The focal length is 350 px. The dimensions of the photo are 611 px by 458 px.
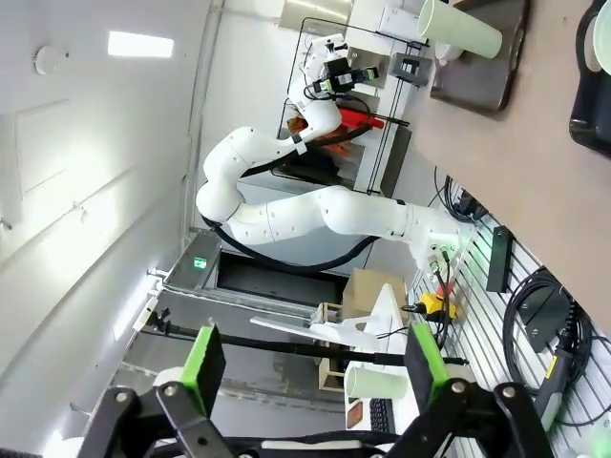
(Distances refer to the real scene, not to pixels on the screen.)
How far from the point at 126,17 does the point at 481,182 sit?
2.79m

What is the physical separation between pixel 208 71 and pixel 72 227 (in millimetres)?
3141

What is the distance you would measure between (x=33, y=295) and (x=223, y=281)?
3.61 meters

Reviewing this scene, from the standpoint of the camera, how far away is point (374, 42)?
382.7 centimetres

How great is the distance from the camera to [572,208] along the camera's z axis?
34.4 centimetres

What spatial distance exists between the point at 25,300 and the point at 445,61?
2380 mm

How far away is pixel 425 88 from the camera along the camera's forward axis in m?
3.50

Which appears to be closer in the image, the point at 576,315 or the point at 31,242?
the point at 576,315

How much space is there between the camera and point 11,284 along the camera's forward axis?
1.44 m

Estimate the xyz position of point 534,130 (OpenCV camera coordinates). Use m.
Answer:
(0.346, -0.165, 0.436)

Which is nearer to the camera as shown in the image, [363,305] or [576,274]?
[576,274]

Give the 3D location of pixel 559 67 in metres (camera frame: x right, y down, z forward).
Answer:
(0.369, -0.251, 0.368)

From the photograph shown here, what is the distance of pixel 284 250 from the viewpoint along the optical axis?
4.35 metres

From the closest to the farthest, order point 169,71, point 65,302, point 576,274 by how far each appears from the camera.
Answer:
1. point 576,274
2. point 65,302
3. point 169,71

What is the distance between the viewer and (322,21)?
3.82 m

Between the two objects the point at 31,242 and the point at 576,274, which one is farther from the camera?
the point at 31,242

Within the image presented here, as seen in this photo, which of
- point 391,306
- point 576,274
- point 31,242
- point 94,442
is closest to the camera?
point 94,442

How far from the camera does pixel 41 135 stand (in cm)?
152.6

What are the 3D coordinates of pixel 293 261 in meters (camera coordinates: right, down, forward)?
(-0.206, 0.315, 4.418)

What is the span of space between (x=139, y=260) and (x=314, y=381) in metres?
2.25

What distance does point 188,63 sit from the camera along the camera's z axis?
3.63 m

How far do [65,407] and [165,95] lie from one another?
3.15 m

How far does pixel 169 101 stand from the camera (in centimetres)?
340.1
